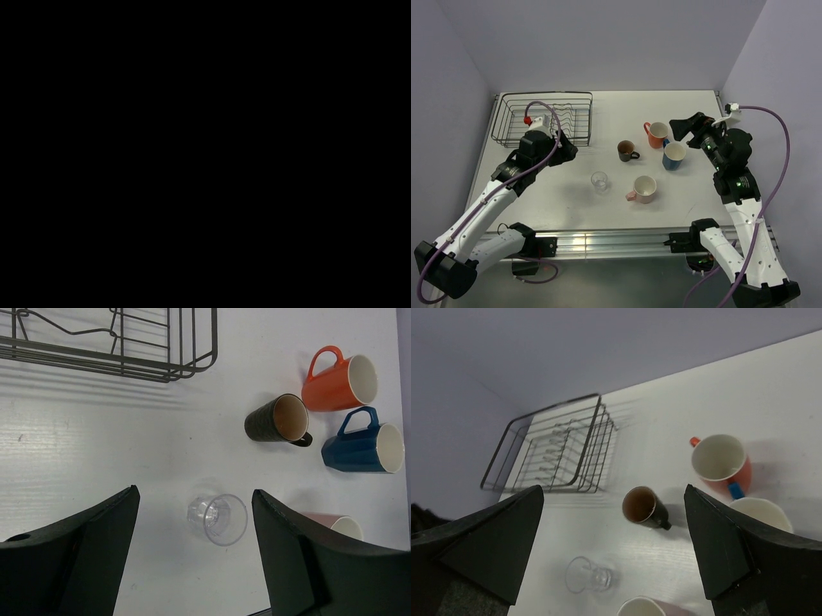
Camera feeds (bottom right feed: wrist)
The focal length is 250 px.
<question>Is it a move to the right to line the TCP up with the brown mug at <642, 506>? Write 1 for yes and 0 for no.</question>
<answer>1</answer>
<question>Tell me the distance between the camera and the brown mug at <642, 506>. Answer in a sentence.</question>
<answer>The camera is separated from the brown mug at <642, 506> by 494 mm.</answer>
